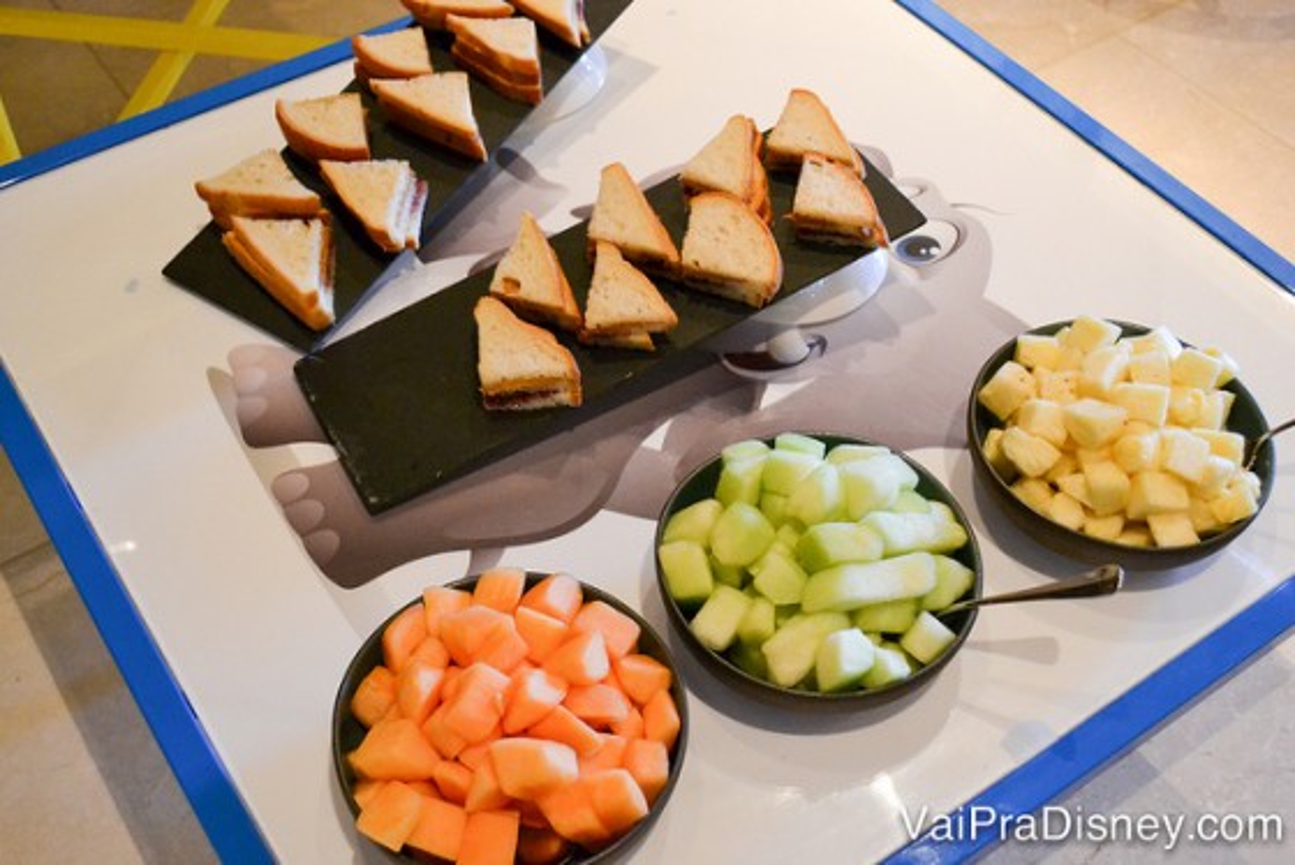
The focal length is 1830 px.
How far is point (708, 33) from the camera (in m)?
1.695
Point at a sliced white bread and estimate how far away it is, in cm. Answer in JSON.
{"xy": [257, 190], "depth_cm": 143.5}
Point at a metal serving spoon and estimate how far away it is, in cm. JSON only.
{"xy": [1053, 590], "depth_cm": 112.4}
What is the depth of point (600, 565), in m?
1.267
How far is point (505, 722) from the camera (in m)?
1.092
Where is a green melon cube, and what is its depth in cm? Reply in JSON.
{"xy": [868, 583], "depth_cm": 112.9}
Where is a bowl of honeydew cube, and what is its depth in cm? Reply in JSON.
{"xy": [817, 570], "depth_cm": 115.2}
